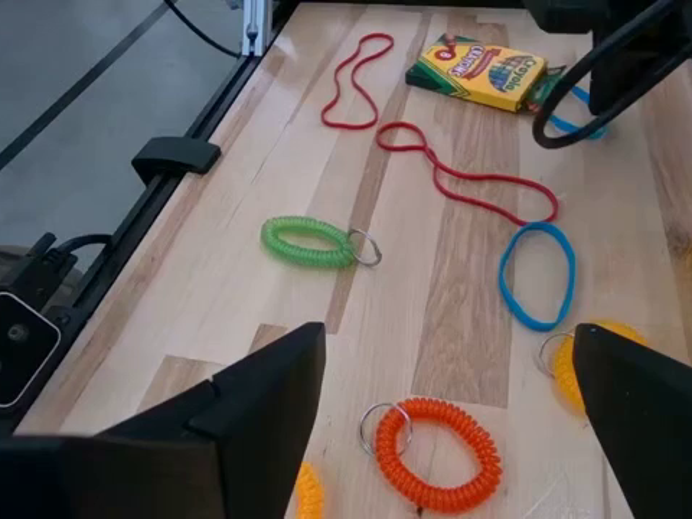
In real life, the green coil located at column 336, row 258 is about 0.058 m long.
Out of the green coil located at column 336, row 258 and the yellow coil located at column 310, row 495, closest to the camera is the yellow coil.
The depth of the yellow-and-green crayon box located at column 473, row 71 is 0.371 m.
